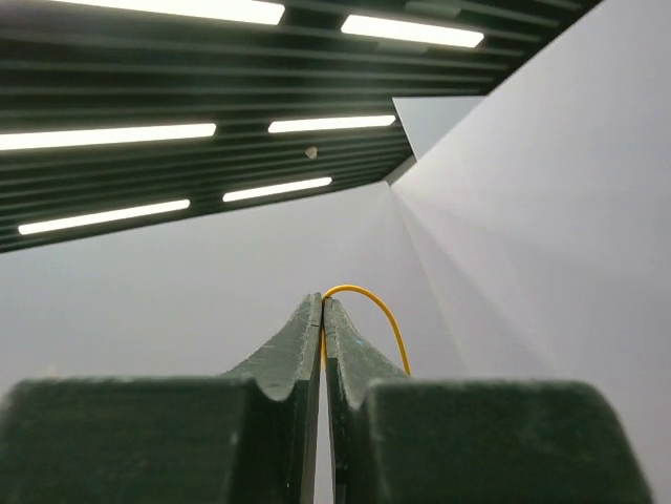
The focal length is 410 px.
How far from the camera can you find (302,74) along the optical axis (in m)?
2.43

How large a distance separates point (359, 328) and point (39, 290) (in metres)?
0.55

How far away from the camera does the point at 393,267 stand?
0.94 m

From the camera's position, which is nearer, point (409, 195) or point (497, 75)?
point (409, 195)

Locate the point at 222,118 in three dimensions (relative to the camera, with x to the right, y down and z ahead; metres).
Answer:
(-0.637, -0.839, 2.501)

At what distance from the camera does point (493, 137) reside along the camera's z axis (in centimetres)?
70.2

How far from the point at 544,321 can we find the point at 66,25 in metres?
1.86

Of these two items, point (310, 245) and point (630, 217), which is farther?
point (310, 245)

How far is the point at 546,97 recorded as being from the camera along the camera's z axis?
0.60 meters

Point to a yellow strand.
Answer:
(387,310)

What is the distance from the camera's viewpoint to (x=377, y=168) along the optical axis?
4437 millimetres

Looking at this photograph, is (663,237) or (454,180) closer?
(663,237)

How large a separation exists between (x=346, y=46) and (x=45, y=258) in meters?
2.19

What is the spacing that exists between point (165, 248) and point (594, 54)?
27.44 inches

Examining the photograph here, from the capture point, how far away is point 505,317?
802mm

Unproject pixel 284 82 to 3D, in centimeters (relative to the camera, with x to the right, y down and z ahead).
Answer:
(-25.4, -103.1, 244.1)

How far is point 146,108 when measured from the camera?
213.8 centimetres

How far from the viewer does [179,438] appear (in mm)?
31
